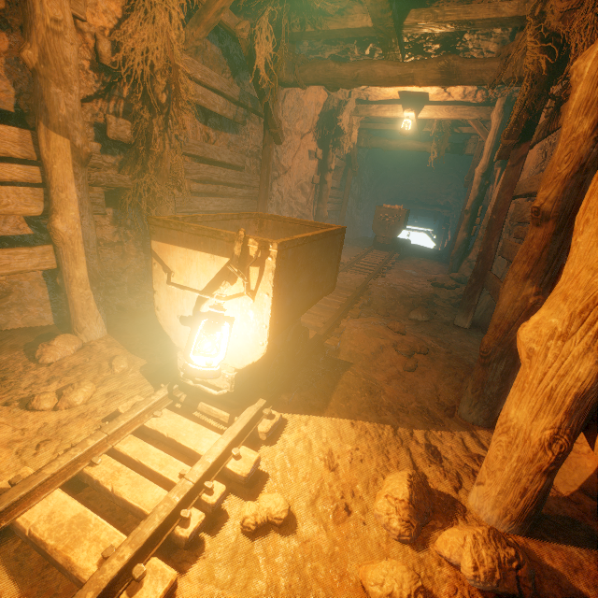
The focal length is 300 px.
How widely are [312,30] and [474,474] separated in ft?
19.7

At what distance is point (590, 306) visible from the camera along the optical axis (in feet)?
4.66

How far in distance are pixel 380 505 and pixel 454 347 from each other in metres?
3.04

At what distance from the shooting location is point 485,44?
4.94 m

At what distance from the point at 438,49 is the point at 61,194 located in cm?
601

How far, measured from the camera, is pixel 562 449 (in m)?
1.54

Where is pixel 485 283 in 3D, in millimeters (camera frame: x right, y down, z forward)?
(2908, -240, 4664)

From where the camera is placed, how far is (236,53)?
5.28 metres

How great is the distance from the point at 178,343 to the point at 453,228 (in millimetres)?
18727

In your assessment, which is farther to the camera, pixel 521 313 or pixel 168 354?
pixel 168 354

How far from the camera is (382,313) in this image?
17.4 ft

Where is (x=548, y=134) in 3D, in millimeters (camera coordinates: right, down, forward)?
(2972, -1968, 3568)

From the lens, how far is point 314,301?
2699mm

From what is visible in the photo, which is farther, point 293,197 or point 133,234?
point 293,197

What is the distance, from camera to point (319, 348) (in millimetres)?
3533

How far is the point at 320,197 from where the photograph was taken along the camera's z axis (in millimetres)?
9250

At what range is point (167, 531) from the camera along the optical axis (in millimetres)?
1544

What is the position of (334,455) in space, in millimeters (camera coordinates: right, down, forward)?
(272, 1183, 2260)

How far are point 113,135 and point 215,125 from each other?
7.65 feet

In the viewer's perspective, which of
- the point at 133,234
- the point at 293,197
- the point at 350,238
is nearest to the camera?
the point at 133,234

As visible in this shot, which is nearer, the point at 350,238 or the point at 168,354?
the point at 168,354

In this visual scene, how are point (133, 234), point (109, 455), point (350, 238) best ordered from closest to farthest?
point (109, 455) → point (133, 234) → point (350, 238)

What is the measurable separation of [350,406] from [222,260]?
5.83 ft
